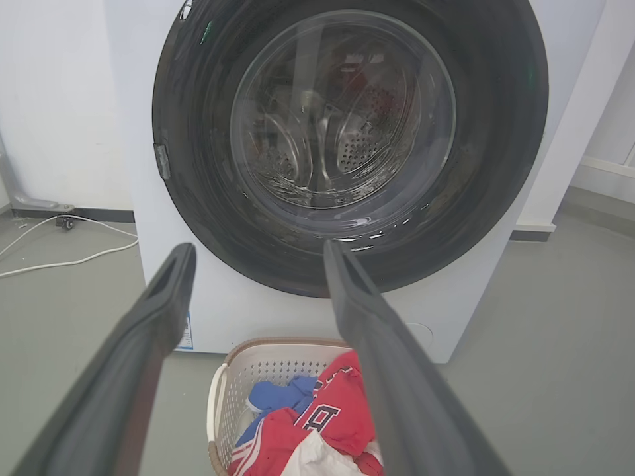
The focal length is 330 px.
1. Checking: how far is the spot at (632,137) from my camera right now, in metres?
1.496 m
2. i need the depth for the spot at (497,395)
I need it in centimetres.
70.6 cm
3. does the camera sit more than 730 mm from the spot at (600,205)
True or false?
true
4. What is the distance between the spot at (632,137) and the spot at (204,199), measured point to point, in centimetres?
189.4 cm
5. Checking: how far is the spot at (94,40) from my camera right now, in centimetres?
81.9 cm
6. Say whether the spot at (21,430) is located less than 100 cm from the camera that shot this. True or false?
true
